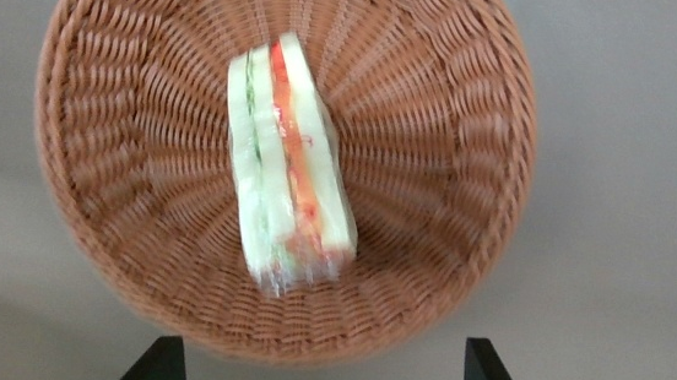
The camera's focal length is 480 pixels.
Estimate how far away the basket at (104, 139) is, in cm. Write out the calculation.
True size ≈ 29.0 cm
Edge pixels: (37, 128), (535, 128)
Apparent size = 535 - 37 = 498 px
Distance from the camera = focal length · true size / apparent size = 480 · 29.0 / 498 = 28.0 cm
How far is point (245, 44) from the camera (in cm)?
30.6
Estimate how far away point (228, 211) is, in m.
0.33
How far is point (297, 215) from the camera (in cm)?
22.1
